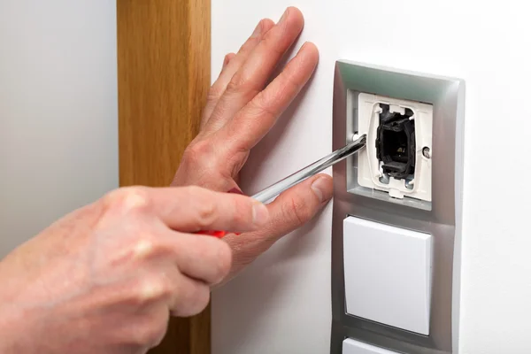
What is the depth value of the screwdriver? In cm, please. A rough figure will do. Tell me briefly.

Close to 66 cm.

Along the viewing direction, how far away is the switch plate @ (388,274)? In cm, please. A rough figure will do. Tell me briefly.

Maybe 68 cm.

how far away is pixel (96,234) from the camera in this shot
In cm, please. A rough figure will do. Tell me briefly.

57 cm or so.

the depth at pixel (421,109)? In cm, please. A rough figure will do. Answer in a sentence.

It's roughly 65 cm from the lens.

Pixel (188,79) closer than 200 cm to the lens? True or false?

True

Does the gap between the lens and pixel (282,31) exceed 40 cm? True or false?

True

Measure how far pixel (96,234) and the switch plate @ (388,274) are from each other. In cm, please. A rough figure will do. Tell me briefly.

Around 18 cm.

